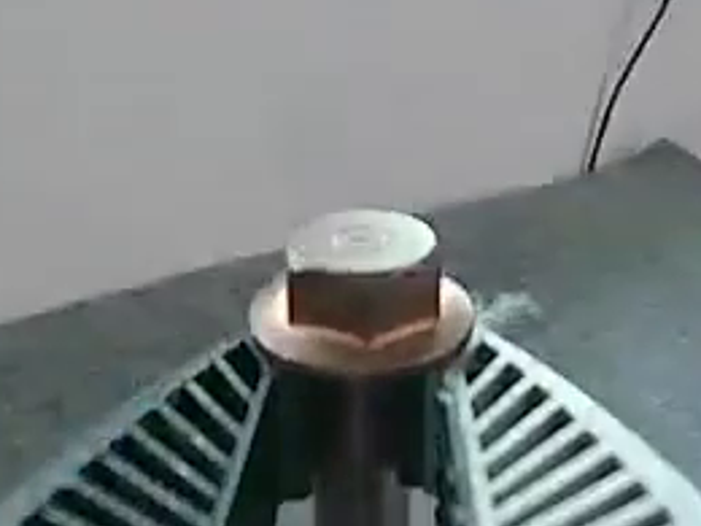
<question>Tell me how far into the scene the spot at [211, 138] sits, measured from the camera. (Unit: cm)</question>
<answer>51.1 cm</answer>
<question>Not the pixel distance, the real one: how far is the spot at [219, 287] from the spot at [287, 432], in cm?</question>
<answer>41.0 cm</answer>
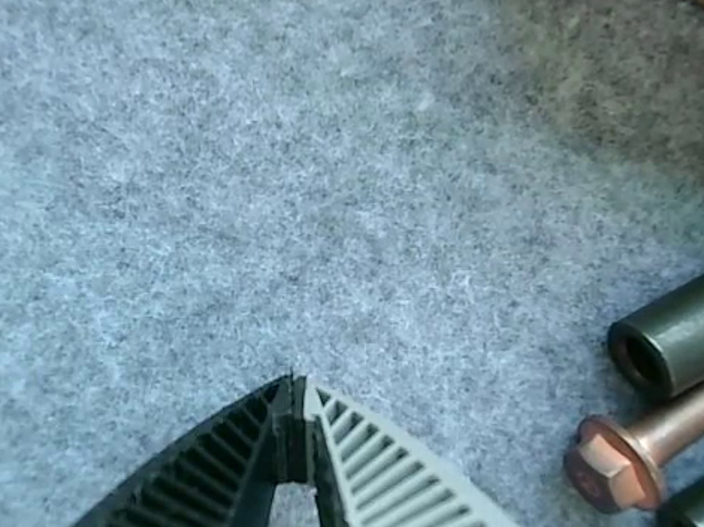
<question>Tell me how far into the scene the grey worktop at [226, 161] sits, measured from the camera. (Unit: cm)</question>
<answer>13.5 cm</answer>
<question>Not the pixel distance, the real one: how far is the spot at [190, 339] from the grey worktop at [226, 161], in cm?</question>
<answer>3.6 cm</answer>
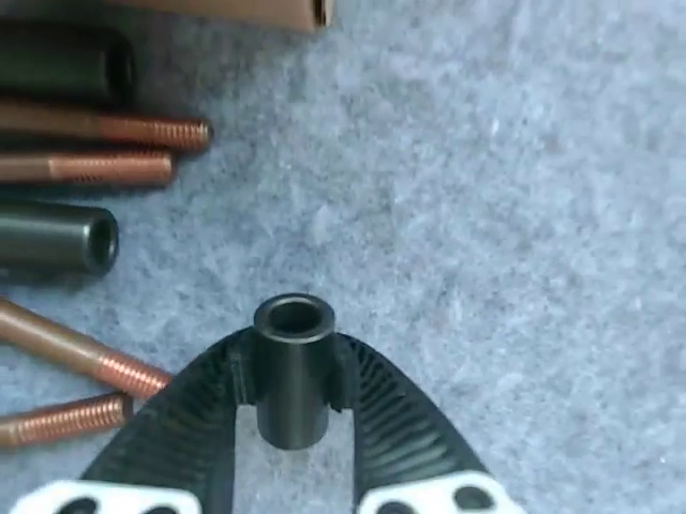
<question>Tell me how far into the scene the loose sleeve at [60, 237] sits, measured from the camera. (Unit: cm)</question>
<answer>12.6 cm</answer>
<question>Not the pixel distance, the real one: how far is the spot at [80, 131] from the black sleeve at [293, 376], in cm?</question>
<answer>8.7 cm</answer>
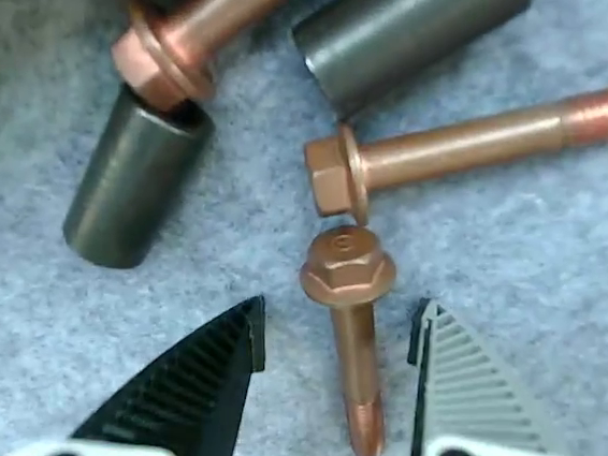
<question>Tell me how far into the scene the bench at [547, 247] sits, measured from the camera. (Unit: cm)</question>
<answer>10.9 cm</answer>
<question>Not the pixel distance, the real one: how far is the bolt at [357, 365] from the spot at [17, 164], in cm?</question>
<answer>8.7 cm</answer>
